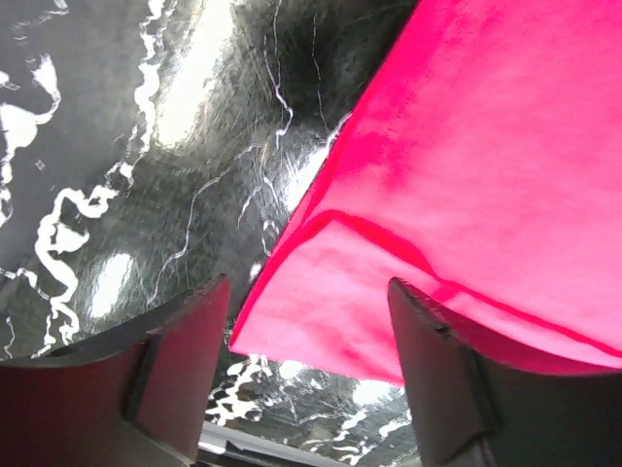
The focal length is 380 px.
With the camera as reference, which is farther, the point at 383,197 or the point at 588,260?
the point at 588,260

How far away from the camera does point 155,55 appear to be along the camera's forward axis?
14.3 cm

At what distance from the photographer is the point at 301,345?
0.245 m

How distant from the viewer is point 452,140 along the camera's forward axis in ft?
0.528

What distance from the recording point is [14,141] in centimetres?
16.6

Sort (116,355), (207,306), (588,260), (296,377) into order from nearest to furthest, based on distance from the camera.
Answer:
(116,355) < (207,306) < (588,260) < (296,377)

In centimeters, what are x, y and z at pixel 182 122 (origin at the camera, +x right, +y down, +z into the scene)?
(-5.5, -4.8, 15.9)

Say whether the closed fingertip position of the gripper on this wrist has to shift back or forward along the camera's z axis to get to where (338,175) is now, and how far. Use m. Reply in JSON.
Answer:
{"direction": "forward", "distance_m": 0.022}

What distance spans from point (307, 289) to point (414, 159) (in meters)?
0.092

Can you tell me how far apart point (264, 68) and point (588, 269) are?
196 millimetres

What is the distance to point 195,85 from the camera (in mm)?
150

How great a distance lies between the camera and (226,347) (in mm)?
255

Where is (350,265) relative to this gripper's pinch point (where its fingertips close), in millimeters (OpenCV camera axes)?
(22, -5, 49)

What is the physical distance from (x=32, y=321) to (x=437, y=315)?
0.848 feet

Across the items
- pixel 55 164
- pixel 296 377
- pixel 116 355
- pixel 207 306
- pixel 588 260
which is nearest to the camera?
pixel 116 355

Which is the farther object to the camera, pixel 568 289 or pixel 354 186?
pixel 568 289

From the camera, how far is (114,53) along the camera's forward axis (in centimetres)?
14.3

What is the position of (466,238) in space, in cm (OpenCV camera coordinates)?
(7.8, 0.1, 19.1)

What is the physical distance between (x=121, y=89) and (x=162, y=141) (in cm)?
2.5

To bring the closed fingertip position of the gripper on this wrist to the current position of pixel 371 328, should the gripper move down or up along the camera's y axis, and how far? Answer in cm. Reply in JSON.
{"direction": "down", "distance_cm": 3.6}

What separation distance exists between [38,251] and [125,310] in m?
0.058

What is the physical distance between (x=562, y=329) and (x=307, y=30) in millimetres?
225

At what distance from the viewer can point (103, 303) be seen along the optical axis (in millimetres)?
230

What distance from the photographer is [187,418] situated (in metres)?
0.105

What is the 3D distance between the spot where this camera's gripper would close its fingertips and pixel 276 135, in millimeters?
65

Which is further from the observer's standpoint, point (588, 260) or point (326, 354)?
point (326, 354)

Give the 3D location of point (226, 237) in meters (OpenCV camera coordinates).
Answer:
(-0.044, 0.000, 0.197)
